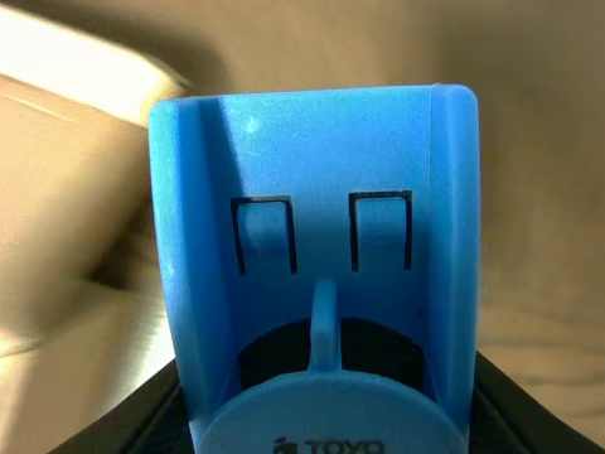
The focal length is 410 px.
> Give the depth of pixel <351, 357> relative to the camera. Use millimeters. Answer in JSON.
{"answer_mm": 80}
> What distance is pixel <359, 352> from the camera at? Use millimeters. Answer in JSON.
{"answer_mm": 81}
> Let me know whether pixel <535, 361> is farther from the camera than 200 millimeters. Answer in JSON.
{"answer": true}
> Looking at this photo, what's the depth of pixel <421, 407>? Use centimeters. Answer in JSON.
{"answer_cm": 6.9}
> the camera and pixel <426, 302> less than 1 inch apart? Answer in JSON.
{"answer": false}
